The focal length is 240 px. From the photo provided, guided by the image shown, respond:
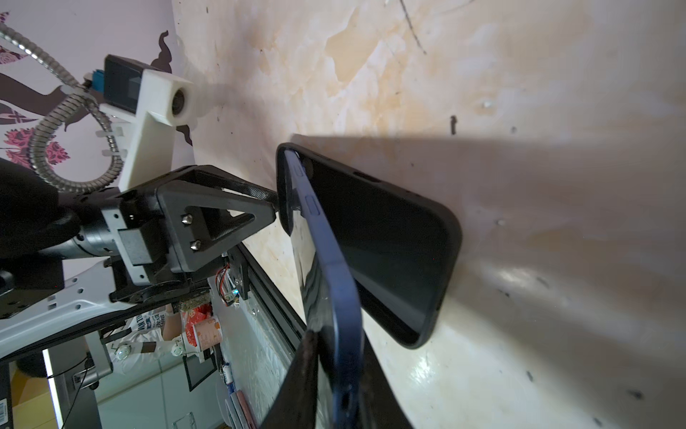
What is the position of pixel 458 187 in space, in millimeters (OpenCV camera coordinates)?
(51, -6, 97)

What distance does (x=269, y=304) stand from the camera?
31.0 cm

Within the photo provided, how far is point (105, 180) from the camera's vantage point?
19.2cm

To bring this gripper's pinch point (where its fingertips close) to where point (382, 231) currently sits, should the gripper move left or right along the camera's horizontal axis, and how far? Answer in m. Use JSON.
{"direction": "right", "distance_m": 0.027}

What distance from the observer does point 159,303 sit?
564mm

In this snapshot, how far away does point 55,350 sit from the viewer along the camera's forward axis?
628 mm

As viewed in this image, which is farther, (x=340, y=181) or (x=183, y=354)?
(x=183, y=354)

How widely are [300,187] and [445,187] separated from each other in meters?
0.064

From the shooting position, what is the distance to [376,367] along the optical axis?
0.071m

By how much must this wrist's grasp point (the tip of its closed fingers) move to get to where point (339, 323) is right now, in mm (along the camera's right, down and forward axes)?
(3, -22, -33)

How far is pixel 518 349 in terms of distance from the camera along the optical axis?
3.52 inches

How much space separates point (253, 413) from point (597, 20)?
0.706m

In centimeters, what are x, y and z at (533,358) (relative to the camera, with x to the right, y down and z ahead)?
(7.2, 5.2, 8.6)

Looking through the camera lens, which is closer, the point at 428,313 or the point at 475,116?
the point at 475,116

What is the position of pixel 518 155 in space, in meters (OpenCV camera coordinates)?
(0.062, -0.015, 0.079)

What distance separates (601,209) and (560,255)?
16mm

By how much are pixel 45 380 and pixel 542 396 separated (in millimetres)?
1118

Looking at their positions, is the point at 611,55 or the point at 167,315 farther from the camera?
the point at 167,315

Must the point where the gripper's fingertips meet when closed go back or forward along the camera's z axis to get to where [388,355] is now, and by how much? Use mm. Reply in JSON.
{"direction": "forward", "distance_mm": 53}

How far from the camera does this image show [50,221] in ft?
0.571

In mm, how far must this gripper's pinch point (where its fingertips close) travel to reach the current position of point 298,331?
182

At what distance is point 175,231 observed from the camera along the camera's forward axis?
0.590ft

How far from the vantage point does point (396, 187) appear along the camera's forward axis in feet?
0.393

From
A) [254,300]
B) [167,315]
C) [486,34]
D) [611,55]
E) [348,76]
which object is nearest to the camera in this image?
[611,55]

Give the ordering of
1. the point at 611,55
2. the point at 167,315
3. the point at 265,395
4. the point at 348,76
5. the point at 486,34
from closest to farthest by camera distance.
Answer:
the point at 611,55
the point at 486,34
the point at 348,76
the point at 265,395
the point at 167,315

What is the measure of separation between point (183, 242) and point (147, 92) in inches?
4.02

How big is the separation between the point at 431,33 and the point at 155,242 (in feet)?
0.678
